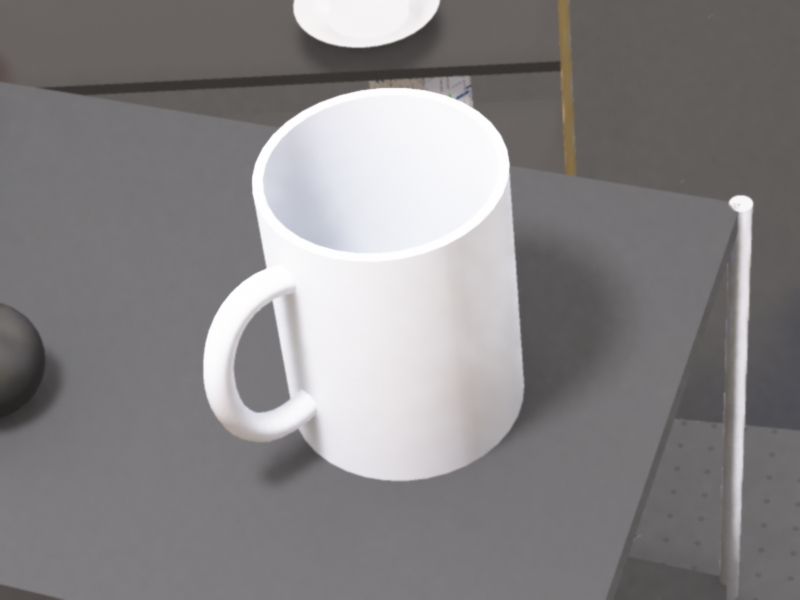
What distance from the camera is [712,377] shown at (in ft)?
7.808

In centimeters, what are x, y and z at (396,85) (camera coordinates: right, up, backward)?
(-0.4, 22.4, -227.7)

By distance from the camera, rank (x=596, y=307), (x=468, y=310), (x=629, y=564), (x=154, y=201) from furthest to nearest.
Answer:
(x=629, y=564) > (x=154, y=201) > (x=596, y=307) > (x=468, y=310)

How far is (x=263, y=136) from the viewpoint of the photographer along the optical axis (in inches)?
35.39

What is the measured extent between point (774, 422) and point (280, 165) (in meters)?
1.658

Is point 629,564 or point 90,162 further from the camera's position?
point 629,564

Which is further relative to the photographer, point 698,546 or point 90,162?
point 698,546

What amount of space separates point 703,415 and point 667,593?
1348 mm

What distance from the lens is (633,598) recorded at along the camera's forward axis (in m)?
1.010

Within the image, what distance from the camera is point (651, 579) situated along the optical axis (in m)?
1.016

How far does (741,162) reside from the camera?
262.0 cm

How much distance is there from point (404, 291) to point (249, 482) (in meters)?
0.112

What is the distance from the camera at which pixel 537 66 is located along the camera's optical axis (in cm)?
214.0

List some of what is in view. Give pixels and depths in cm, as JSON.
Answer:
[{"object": "mug", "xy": [385, 323], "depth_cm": 70.6}]

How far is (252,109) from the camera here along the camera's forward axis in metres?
2.769

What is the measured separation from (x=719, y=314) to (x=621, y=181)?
0.249 meters

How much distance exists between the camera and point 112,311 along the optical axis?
0.834 metres

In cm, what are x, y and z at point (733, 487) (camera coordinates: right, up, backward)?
(14.7, -8.2, -96.0)
